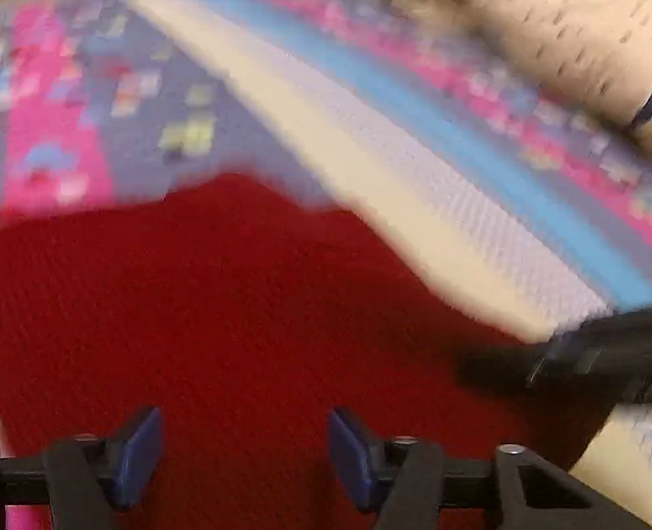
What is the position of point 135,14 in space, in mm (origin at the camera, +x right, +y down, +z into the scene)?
(-422, -599, 988)

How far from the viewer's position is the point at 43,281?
225 mm

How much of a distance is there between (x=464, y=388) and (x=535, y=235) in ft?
1.108

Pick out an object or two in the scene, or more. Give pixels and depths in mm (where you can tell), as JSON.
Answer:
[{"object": "dark red knitted garment", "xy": [234, 305]}, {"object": "cream patterned pillow", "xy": [612, 53], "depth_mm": 840}, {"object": "patterned bedspread", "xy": [43, 133], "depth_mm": 493}]

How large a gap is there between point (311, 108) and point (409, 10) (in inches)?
38.47

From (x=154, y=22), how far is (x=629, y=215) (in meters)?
0.971

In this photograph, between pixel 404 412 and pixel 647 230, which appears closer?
pixel 404 412

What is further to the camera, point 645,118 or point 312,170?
point 645,118

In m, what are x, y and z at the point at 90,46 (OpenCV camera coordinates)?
(-0.415, -0.412, 0.767)

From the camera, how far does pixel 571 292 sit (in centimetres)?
42.1

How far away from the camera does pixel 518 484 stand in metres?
0.080

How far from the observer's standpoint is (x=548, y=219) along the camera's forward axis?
1.734 feet

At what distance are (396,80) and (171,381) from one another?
0.771 meters

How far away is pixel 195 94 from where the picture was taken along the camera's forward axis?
2.060 feet

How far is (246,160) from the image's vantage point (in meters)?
0.503

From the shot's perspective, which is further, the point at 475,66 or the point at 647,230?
the point at 475,66

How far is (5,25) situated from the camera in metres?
0.886

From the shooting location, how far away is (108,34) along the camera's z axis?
839 millimetres
